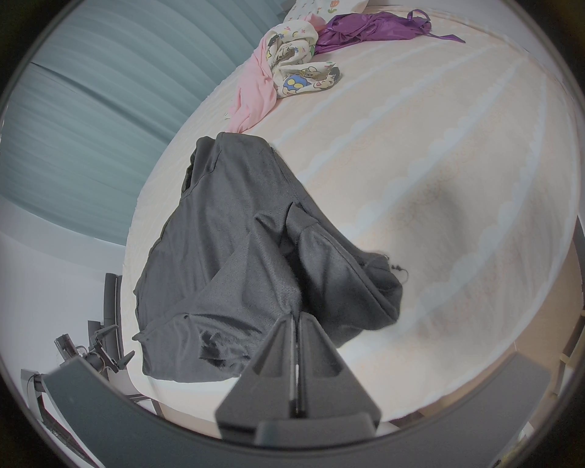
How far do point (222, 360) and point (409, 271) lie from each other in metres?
0.19

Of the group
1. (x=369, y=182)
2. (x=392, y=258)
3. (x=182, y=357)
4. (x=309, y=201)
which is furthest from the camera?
(x=182, y=357)

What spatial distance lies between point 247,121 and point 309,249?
25.3 cm

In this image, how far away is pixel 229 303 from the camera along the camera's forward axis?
0.14m

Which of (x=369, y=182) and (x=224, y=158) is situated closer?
(x=369, y=182)

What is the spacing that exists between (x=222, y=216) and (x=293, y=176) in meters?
0.10

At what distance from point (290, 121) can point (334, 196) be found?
0.14 metres

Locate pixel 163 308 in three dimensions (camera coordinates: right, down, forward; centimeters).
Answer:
(-24.2, 13.9, 22.9)

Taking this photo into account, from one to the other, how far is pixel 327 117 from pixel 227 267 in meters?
0.20

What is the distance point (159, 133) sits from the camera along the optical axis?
97.9cm

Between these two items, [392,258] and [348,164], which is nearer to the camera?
[392,258]

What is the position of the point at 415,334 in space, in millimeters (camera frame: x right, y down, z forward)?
(81, 65, 76)

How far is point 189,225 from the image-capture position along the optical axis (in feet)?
0.80

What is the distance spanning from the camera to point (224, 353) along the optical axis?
0.423ft

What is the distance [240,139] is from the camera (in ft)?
0.66

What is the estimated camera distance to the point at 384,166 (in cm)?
11.6

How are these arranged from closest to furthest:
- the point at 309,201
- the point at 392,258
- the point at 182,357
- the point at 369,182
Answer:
the point at 392,258, the point at 369,182, the point at 309,201, the point at 182,357

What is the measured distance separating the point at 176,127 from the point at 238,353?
1.68 meters

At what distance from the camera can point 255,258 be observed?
5.05 inches

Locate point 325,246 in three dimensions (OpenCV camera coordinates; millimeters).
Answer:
(23, 8, 107)

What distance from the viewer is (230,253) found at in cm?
17.1

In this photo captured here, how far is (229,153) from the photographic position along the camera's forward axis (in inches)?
8.36

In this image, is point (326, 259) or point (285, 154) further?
point (285, 154)
